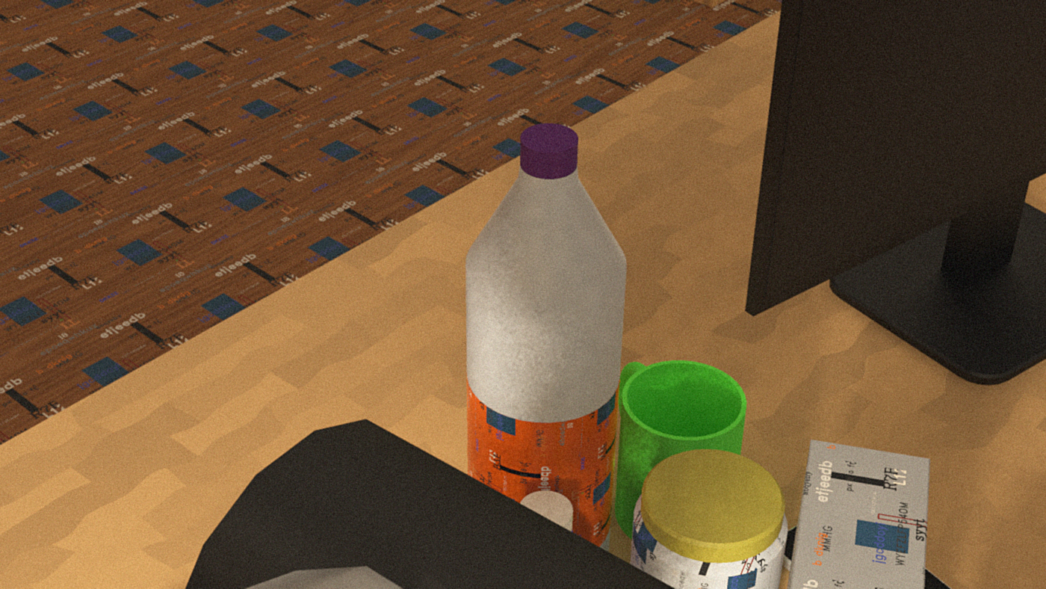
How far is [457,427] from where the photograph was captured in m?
1.107

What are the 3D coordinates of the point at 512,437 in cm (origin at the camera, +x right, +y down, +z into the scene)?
(-0.6, 8.0, 88.8)

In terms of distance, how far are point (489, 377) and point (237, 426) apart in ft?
0.978

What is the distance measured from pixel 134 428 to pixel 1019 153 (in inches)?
26.33

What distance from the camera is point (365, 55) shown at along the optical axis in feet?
9.951

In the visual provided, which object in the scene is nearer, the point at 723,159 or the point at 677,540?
the point at 677,540

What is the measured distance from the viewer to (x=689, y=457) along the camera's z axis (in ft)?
2.986

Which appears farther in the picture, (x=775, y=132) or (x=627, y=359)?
(x=627, y=359)

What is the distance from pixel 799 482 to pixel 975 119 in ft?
0.929

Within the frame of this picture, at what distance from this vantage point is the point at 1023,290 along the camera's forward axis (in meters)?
1.231

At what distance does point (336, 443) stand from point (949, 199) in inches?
30.76

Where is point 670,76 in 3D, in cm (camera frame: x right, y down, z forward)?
(14.2, -20.9, 152.4)

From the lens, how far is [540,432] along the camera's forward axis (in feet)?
2.890

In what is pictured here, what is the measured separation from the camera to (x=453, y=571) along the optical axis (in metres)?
0.413

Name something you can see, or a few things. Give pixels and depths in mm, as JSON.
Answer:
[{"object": "jar", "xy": [710, 522], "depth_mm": 867}]

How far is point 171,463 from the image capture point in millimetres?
1074

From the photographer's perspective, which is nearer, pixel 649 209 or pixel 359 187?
pixel 649 209

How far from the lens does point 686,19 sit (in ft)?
10.420
